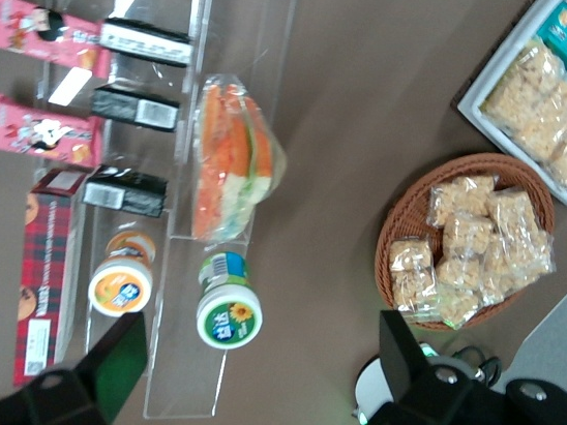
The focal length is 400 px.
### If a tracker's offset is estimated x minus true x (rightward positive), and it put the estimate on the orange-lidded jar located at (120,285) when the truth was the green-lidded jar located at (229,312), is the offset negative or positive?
negative

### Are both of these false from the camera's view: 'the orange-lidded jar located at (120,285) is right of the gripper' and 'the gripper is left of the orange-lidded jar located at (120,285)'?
yes

